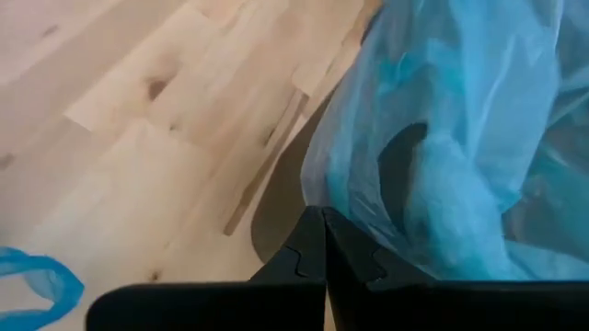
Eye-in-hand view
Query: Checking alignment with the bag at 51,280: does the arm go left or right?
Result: left
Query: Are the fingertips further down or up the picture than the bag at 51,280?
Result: up
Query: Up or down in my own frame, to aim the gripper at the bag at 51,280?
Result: down
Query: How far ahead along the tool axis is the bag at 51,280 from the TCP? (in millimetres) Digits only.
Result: 54
